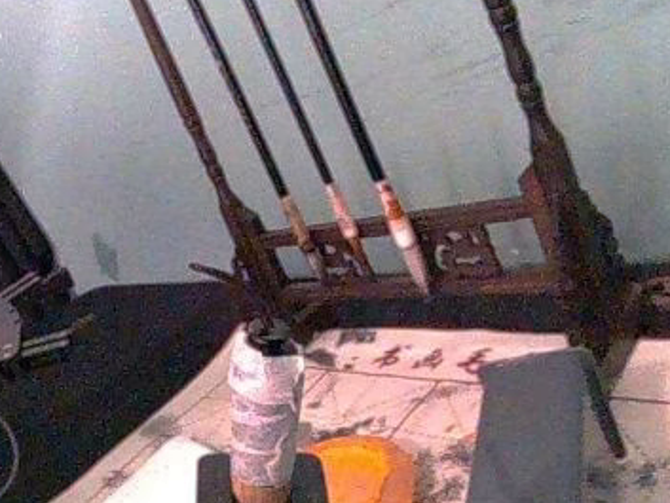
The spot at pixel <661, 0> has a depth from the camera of 44.3 centimetres.
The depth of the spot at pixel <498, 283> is 46.0 centimetres.
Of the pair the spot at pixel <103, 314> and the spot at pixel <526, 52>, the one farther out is the spot at pixel <103, 314>.
